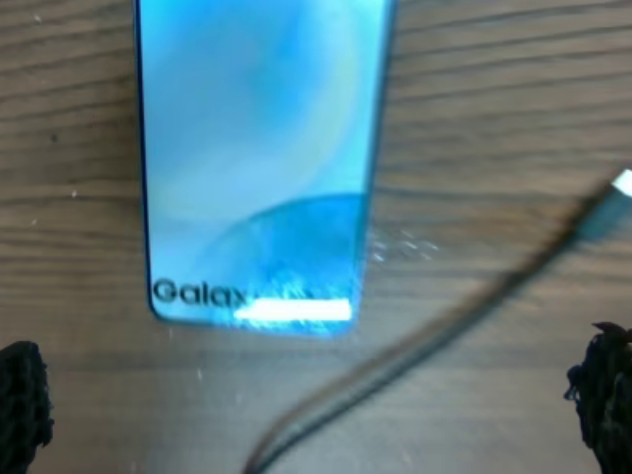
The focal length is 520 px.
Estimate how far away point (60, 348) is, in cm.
20.6
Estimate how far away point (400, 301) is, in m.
0.195
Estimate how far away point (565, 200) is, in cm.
17.9
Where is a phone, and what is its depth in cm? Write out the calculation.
Pixel: (253, 114)
Edges: (140, 116), (380, 116)
Size in the image = 380 − 140 = 240 px
Real size ≈ 7.5 cm
Depth = focal length × real size / size in the image = 520 × 7.5 / 240 = 16.2 cm
